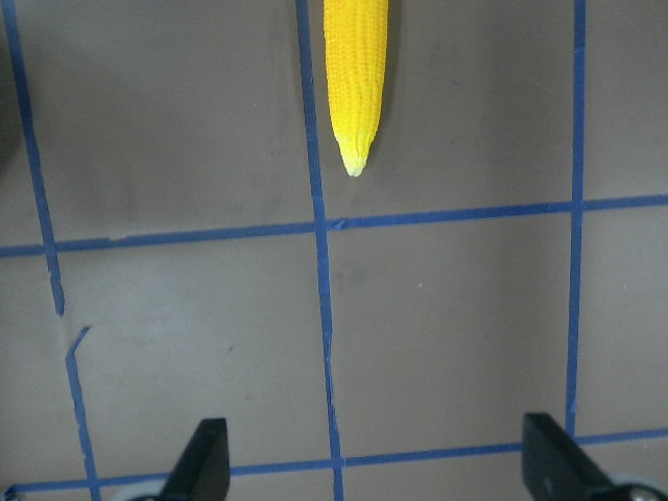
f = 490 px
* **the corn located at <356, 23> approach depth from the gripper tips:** 224 millimeters.
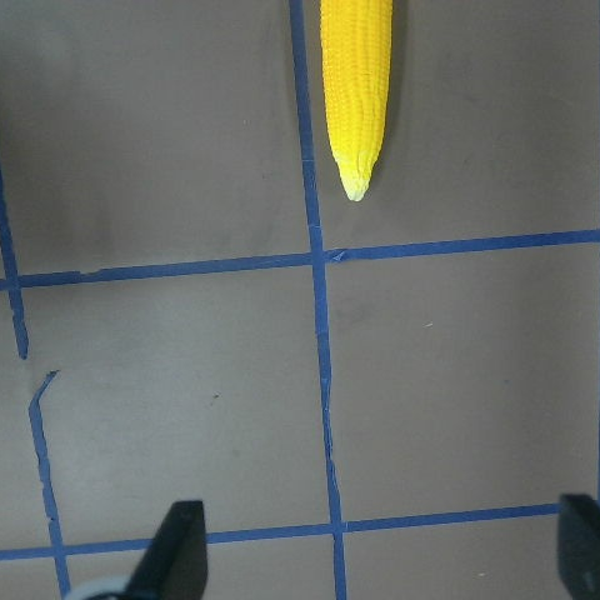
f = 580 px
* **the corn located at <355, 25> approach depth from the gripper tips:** 255 millimeters.
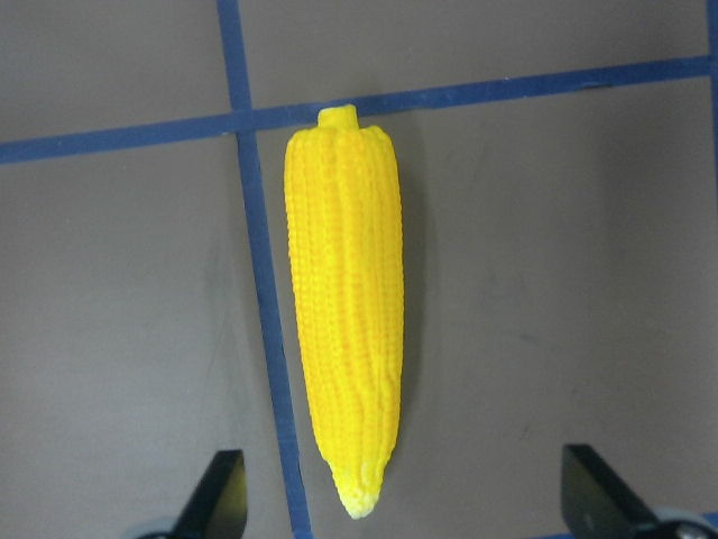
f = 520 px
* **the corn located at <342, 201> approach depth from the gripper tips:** 56 millimeters.
